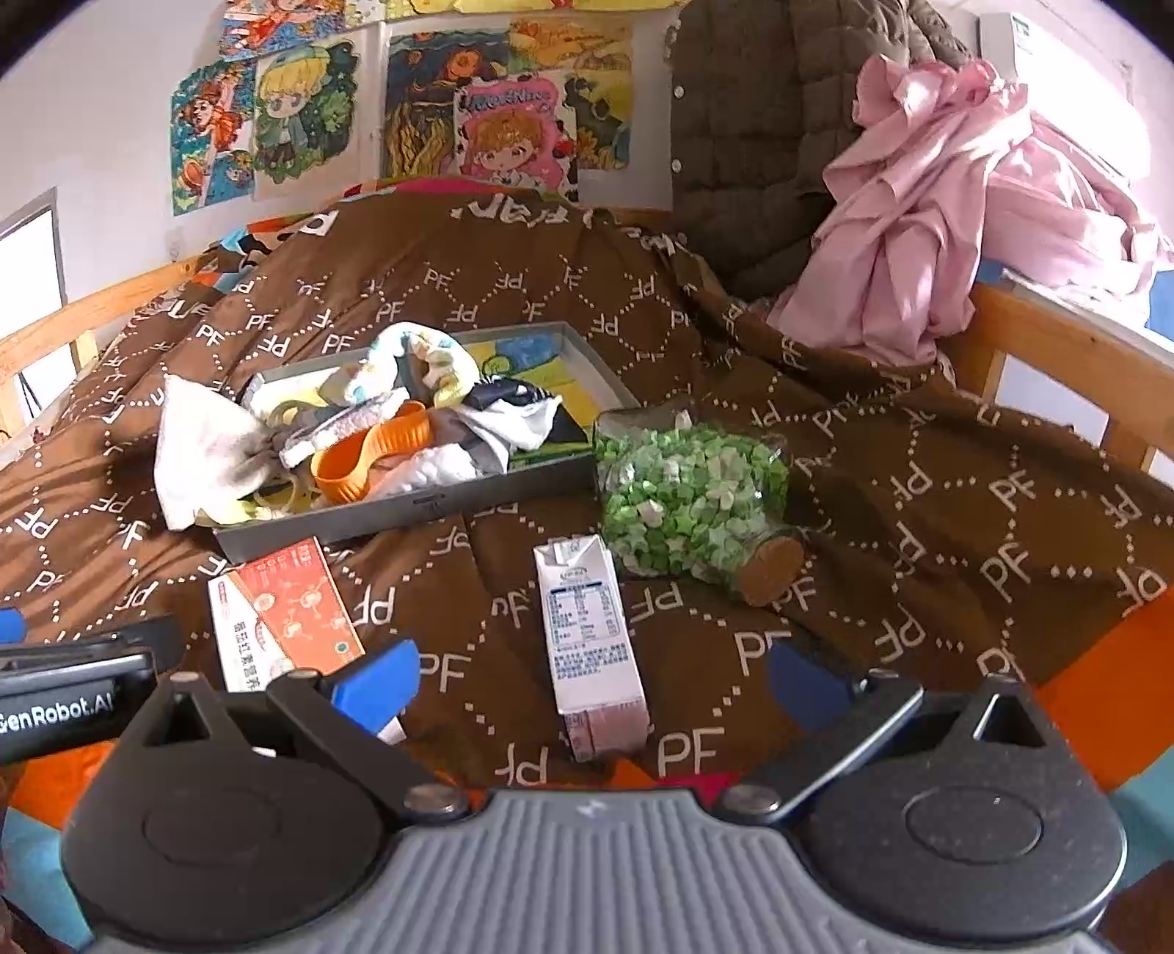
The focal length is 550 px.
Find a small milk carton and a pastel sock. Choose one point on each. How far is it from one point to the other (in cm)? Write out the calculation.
Small milk carton: at (591, 639), depth ~ 25.4 cm
Pastel sock: at (455, 367), depth ~ 38.0 cm
Gap across the image ~ 19.3 cm
Depth gap = 38.0 - 25.4 = 12.6 cm
Total distance = sqrt(gap across the image**2 + depth gap**2) = sqrt(19.3**2 + 12.6**2) = 23.0 cm
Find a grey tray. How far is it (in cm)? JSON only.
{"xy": [412, 507], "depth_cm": 37.5}
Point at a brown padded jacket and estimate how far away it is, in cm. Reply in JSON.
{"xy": [756, 140], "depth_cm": 64.0}
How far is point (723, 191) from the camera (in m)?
0.715
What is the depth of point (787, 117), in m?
0.584
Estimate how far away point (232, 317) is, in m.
0.523
